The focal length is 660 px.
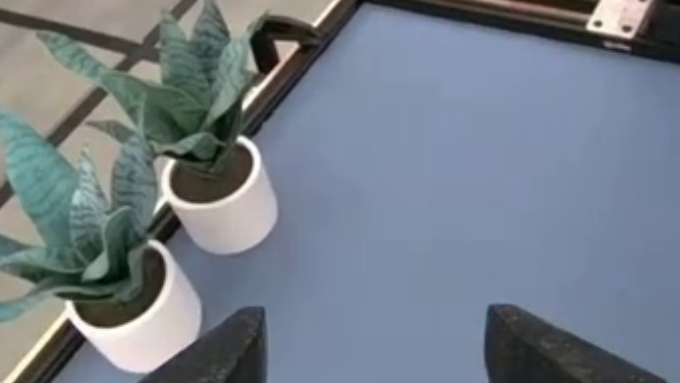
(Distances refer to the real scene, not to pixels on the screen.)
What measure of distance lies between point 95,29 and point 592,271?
253.9cm

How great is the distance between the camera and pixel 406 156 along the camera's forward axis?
2.228 feet

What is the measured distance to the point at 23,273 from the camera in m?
0.45

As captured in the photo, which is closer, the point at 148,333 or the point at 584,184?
the point at 148,333

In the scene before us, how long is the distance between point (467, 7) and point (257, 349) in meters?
0.78

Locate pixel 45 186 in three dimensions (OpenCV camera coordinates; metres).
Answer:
(-0.226, -0.004, 0.492)

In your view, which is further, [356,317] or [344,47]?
[344,47]

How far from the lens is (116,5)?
2768 mm

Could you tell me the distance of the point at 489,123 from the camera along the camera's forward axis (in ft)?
2.26

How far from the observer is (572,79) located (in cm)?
71.5

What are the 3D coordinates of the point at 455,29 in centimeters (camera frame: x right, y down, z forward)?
(13.7, -19.4, 80.1)

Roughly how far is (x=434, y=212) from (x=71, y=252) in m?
0.33

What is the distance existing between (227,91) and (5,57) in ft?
8.27

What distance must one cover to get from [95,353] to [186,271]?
112 mm

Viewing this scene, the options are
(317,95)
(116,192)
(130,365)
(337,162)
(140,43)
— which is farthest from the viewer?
(140,43)

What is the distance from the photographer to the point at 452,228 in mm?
611

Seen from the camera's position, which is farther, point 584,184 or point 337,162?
point 337,162

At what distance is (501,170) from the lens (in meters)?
0.65

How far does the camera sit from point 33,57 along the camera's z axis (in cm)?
260.3

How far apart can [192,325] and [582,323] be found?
12.96 inches

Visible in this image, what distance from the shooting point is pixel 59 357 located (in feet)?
1.89

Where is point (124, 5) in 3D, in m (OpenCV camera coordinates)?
(-0.916, -0.786, 2.759)

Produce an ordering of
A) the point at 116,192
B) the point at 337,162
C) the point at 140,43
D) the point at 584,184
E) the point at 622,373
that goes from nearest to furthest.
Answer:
the point at 622,373 → the point at 116,192 → the point at 584,184 → the point at 337,162 → the point at 140,43
